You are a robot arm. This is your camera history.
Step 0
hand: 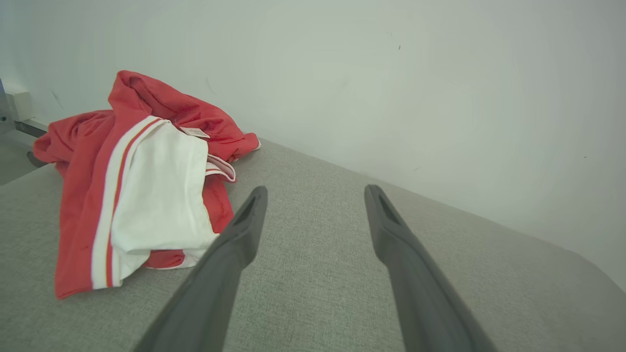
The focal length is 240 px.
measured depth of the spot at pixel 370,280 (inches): 10.2
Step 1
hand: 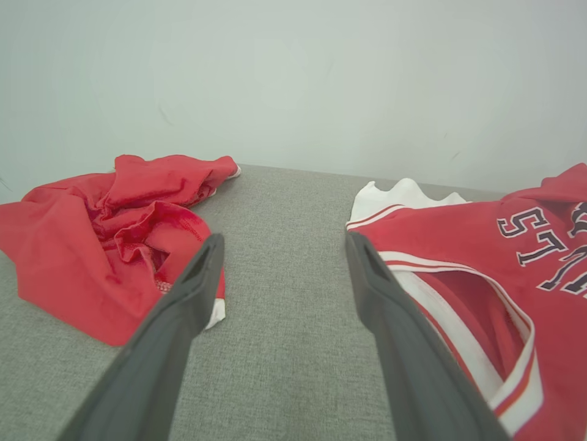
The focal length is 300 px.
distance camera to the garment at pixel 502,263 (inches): 9.7
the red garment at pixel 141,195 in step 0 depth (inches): 7.5
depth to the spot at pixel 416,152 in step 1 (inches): 23.4
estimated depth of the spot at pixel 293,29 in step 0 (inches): 20.3
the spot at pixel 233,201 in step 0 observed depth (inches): 11.4
